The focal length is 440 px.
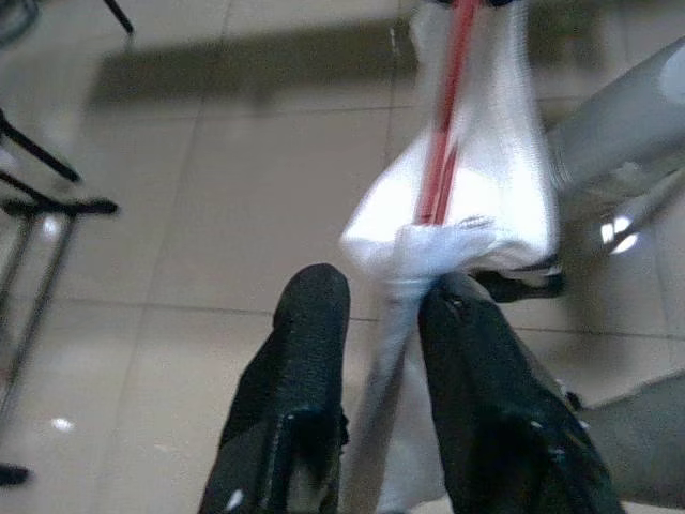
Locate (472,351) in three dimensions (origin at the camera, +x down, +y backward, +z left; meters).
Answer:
(0.014, -0.067, -0.020)

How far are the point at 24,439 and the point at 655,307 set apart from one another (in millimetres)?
1363

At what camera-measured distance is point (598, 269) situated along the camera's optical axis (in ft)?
2.908

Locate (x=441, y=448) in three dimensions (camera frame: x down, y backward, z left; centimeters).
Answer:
(3.3, -7.5, -1.7)

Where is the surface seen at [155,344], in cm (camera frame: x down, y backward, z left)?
(19.6, -98.4, 42.8)

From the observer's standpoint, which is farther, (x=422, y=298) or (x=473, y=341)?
(x=422, y=298)

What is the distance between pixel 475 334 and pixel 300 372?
0.094 ft

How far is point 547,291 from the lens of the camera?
888 mm

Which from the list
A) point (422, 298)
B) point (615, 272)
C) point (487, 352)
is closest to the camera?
point (487, 352)

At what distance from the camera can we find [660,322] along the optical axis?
84.2 cm

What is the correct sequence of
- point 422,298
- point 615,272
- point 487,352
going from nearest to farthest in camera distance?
point 487,352 < point 422,298 < point 615,272

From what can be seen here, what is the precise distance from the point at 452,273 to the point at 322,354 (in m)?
0.037

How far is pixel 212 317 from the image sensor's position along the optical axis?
97.9 centimetres

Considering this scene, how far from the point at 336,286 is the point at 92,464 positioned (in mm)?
1081

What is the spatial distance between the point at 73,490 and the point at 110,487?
0.279 ft

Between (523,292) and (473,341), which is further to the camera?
(523,292)

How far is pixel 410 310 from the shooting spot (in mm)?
91

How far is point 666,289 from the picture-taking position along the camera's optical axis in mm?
857

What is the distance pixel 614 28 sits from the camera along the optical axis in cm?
103.2

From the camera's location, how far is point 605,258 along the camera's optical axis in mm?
889

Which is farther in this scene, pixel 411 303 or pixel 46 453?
pixel 46 453

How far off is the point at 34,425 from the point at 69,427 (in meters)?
0.089

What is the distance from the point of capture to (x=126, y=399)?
0.953 meters
